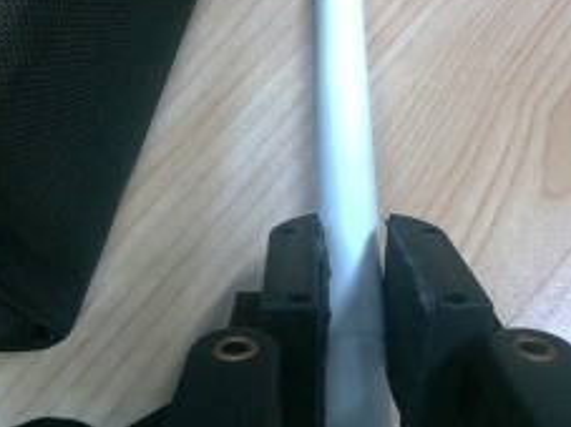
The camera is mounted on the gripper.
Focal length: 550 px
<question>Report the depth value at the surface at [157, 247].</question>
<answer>4.8 inches</answer>
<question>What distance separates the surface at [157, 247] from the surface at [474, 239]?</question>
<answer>2.8 inches</answer>
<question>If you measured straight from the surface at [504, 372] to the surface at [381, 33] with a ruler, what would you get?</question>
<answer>4.3 inches</answer>
